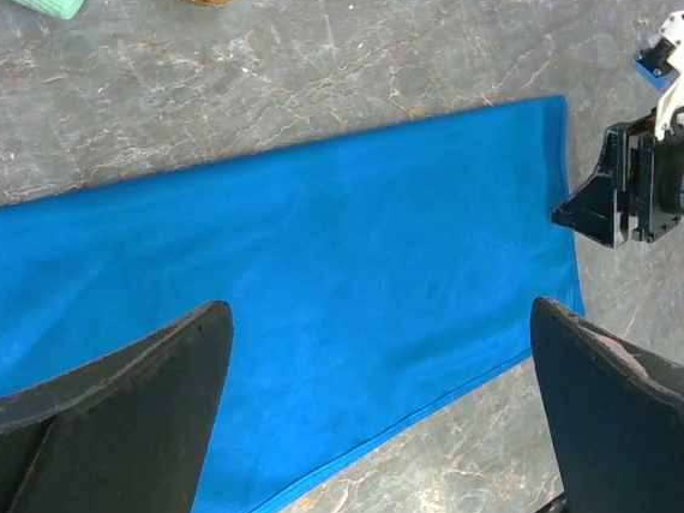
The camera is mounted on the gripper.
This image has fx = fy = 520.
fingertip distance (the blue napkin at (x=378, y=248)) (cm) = 24.7
